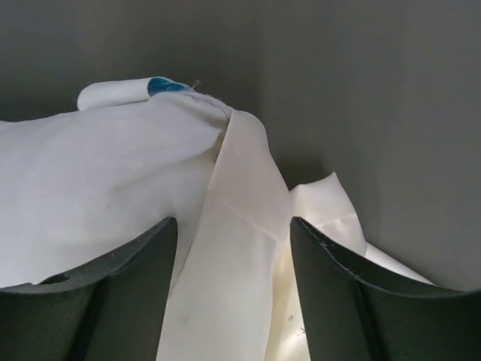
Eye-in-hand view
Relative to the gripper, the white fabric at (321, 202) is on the right.
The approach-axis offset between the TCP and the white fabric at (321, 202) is 52 millimetres.
